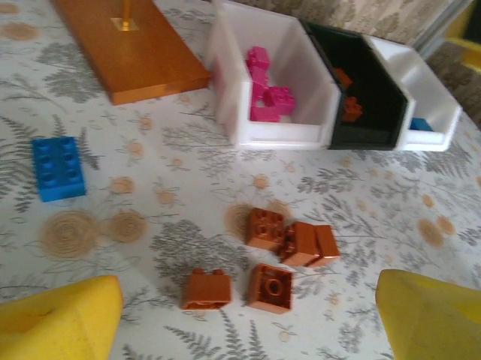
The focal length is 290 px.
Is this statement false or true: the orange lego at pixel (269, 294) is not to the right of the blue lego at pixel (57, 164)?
false
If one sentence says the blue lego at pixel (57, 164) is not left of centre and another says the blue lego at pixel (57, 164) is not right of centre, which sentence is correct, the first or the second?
the second
